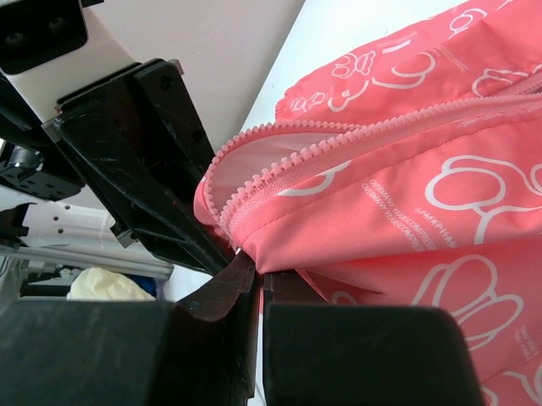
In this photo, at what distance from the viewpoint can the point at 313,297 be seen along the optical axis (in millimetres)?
81

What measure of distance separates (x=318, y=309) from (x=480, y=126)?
0.402ft

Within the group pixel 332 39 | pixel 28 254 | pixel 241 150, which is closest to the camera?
pixel 241 150

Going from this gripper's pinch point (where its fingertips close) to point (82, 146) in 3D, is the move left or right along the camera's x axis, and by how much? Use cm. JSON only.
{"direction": "left", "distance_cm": 8.3}

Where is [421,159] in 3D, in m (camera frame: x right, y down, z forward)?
(0.050, -0.014, 0.115)

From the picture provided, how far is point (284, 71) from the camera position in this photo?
0.690 m

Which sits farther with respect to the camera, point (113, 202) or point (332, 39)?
point (332, 39)

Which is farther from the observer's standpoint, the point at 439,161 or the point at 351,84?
the point at 351,84

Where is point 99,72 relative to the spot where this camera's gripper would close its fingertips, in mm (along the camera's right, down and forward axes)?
(-81, -81, 11)

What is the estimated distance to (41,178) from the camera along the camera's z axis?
26.0 centimetres

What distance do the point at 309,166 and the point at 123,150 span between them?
0.310 ft

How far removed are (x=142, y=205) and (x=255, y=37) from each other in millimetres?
663

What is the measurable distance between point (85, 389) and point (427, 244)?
0.321 ft

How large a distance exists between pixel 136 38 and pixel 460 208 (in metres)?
0.703

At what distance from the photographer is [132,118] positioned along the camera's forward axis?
0.164 meters

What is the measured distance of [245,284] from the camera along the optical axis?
3.52 inches

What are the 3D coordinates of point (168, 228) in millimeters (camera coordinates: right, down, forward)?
(-58, 15, 177)

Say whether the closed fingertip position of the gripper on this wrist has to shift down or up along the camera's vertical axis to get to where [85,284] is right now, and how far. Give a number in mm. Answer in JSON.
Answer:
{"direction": "down", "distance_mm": 175}

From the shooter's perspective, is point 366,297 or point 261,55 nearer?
point 366,297

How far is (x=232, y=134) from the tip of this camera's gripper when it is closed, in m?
0.688

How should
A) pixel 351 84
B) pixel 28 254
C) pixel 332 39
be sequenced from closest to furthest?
1. pixel 351 84
2. pixel 332 39
3. pixel 28 254

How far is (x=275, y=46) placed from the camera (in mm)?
746

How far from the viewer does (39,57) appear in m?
0.146

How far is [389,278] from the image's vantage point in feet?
0.381

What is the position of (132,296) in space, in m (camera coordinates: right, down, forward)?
(-0.342, 0.225, 0.774)

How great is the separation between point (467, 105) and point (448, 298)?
7.2cm

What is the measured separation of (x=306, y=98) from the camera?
0.531m
